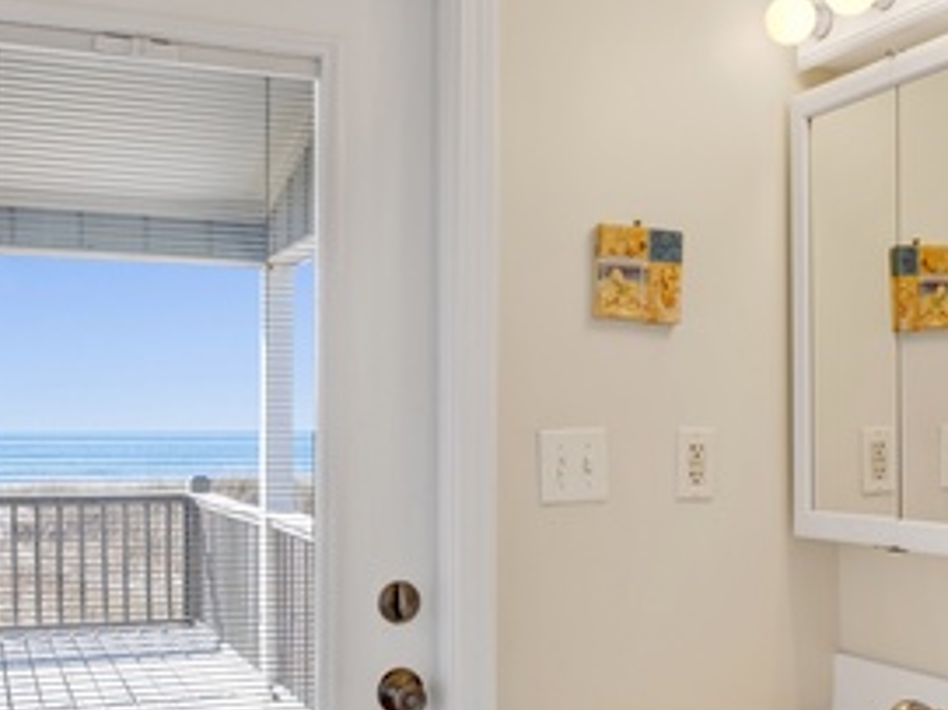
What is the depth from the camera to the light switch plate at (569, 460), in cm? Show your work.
Opposite edges: (572, 428), (572, 502)
Real size across the line of sight ≈ 12.0 cm
Apparent size = 502 − 428 = 74 px
Focal length ≈ 1240 px
Distance = focal length × real size / apparent size = 1240 × 12.0 / 74 = 201.1 cm
